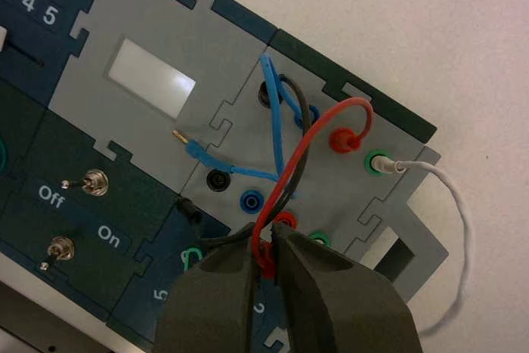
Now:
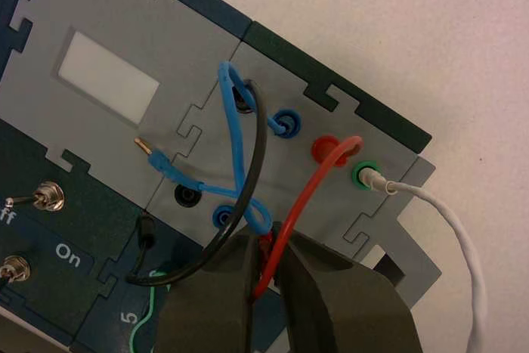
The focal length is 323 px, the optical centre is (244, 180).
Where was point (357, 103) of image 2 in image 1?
[369, 99]
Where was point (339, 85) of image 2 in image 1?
[354, 83]
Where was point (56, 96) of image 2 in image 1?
[105, 94]
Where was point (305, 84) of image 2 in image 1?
[323, 82]
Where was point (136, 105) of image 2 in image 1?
[174, 101]
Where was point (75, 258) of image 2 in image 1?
[115, 239]
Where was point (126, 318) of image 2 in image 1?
[159, 295]
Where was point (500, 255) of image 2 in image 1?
[509, 248]
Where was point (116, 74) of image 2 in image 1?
[159, 75]
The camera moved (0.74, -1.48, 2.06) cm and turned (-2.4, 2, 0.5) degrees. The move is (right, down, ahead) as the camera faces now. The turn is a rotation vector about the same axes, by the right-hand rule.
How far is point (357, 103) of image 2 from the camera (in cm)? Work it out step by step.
Same point in image 1: (369, 99)
Lens distortion: small
With the camera's turn undone = (369, 99) rotated by (2.4, -2, -0.5) degrees = (357, 85)
Shift in y = 85 - 103 = -18 px
Pixels from centre = 85 - 180 = -95 px
Depth = (focal length * move down - pixels from centre * move ahead) / shift = (323 * (-1.48) - (-95) * 2.06) / (-18) = (-478.04 - (-195.7)) / (-18) = -282.34 / (-18) = 15.7 cm
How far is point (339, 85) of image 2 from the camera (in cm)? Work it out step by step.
Same point in image 1: (354, 83)
Lens distortion: small
With the camera's turn undone = (354, 83) rotated by (2.4, -2, -0.5) degrees = (342, 68)
Shift in y = 68 - 85 = -17 px
Pixels from centre = 68 - 180 = -112 px
Depth = (focal length * move down - pixels from centre * move ahead) / shift = (323 * (-1.48) - (-112) * 2.06) / (-17) = (-478.04 - (-230.72)) / (-17) = -247.32 / (-17) = 14.5 cm
